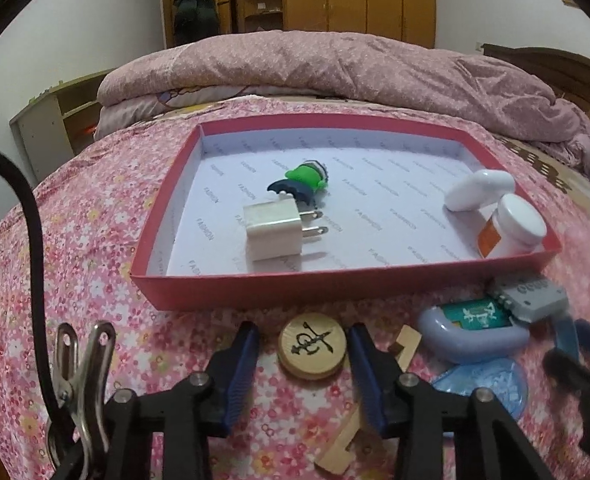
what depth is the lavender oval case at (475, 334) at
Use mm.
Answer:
97 mm
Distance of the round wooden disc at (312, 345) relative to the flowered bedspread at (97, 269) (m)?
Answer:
0.150 m
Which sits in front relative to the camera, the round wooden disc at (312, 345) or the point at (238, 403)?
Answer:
the point at (238, 403)
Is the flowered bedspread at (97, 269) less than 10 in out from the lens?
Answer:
yes
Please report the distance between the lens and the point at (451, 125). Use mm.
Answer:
406 mm
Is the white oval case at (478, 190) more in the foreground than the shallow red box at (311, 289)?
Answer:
no
